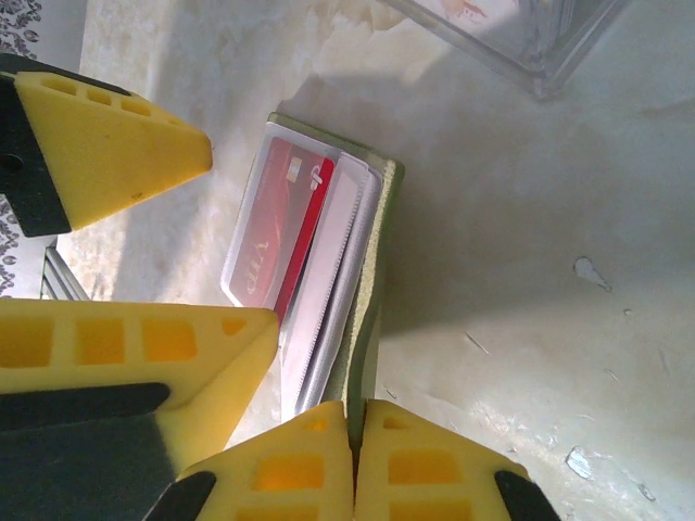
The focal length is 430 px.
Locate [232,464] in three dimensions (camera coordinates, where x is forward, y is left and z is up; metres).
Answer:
(0.066, 0.018, -0.031)

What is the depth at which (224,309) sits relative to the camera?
9.6 centimetres

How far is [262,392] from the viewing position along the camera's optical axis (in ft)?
0.751

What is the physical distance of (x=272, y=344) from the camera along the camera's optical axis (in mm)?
103

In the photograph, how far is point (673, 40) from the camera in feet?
0.356

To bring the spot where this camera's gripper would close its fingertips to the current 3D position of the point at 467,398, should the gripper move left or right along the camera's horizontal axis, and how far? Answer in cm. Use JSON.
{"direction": "right", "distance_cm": 4.0}

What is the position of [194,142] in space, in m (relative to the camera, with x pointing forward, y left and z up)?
(0.164, 0.059, 0.047)

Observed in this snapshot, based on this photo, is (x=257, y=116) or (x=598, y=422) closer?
(x=598, y=422)

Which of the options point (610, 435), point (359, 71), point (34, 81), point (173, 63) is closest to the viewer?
point (610, 435)

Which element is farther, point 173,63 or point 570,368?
point 173,63

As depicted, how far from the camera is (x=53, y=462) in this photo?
6.5 centimetres

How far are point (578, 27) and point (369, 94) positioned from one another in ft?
0.277

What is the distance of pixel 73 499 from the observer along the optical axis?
0.072 meters

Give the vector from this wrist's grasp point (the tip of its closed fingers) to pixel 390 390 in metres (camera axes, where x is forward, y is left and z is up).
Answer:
(0.075, -0.016, -0.014)

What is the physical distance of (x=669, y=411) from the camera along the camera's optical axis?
0.107 m

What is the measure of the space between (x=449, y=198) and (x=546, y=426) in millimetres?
80

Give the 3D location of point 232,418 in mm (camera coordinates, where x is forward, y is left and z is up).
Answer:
(93, 25, -34)

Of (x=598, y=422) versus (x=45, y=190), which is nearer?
(x=598, y=422)

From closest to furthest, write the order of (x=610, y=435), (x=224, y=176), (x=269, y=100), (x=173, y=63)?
(x=610, y=435), (x=269, y=100), (x=224, y=176), (x=173, y=63)

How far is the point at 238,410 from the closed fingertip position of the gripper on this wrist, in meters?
0.025

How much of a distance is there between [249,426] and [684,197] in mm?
218

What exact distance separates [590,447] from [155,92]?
0.375 meters

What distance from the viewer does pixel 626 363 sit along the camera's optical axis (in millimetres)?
113

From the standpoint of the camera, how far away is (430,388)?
6.14 inches

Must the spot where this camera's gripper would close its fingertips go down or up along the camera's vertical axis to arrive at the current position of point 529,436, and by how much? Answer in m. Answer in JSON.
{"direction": "down", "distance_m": 0.018}

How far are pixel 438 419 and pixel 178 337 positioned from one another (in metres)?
0.103

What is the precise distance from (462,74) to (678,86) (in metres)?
0.065
